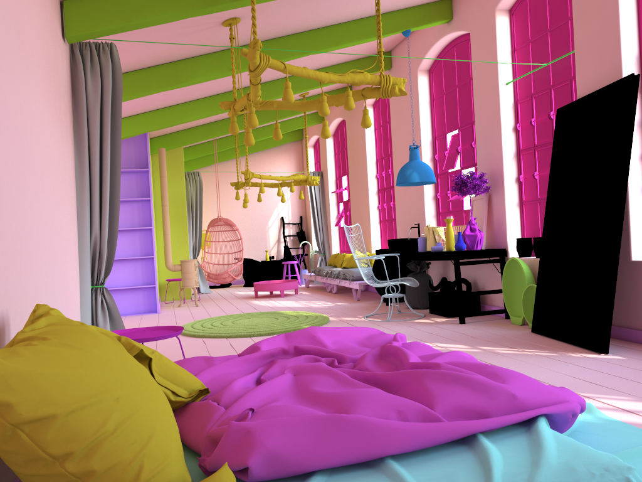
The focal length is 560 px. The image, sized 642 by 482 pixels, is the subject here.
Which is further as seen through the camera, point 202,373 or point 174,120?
point 174,120

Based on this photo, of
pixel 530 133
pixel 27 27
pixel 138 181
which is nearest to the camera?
pixel 27 27

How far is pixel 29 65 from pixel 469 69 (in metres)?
5.81

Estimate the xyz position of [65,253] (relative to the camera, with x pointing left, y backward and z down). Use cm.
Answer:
(174, -378, 4)

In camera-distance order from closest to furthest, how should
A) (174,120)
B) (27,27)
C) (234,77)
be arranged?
(27,27) → (234,77) → (174,120)

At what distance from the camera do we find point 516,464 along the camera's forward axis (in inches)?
74.8

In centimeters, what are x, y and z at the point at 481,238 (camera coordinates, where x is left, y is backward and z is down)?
(-189, -653, -11)

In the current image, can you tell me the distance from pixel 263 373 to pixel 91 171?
260 cm

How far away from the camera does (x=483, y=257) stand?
6346 millimetres

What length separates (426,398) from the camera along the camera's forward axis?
2.19 m

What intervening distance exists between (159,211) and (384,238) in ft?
14.8

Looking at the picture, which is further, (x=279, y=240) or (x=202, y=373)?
(x=279, y=240)

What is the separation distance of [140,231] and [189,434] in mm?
7471

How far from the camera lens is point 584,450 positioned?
1.99 m

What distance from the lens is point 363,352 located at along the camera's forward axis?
116 inches

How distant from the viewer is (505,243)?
21.3ft

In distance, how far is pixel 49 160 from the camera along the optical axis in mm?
3421

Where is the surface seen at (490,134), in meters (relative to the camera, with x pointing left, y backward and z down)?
(-2.03, -6.66, -1.35)

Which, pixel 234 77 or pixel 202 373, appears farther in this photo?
pixel 234 77

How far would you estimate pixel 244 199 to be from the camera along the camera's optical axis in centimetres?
1015

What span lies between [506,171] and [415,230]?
8.10ft

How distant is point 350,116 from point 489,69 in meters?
5.05

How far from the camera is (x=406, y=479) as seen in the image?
1796 mm
